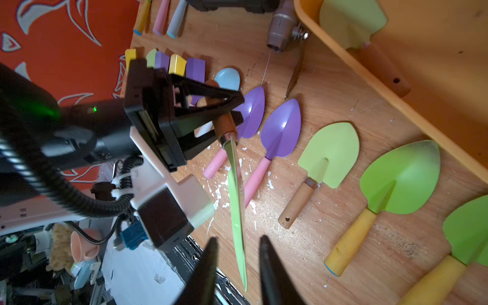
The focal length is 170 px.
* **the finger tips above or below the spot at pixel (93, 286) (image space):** Above.
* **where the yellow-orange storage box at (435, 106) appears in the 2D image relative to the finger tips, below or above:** Above.
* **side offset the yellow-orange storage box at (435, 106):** Right: 25 centimeters.
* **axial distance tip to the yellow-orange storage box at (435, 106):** 16 centimeters.
